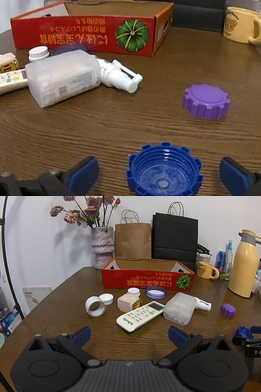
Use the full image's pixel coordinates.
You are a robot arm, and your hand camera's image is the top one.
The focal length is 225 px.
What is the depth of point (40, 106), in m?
0.237
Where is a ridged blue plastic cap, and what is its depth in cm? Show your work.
Location: (164, 178)
Opposite edges: (127, 182), (200, 172)
Span in the image = sqrt((200 - 127)**2 + (182 - 172)**2) = 74 px
Physical span ~ 5.1 cm
Depth = focal length * physical span / span in the image = 225 * 5.1 / 74 = 15.5 cm
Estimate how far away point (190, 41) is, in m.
0.479
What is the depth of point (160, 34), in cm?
41.2
